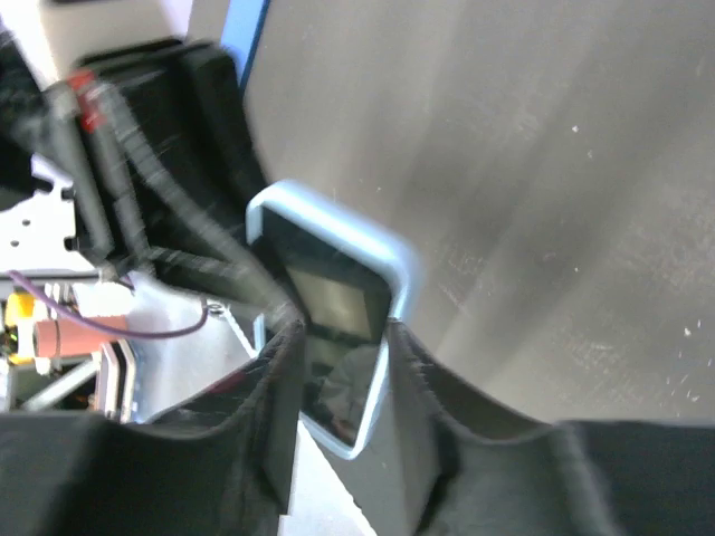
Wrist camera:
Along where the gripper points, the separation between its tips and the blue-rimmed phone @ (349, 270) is 30 millimetres.
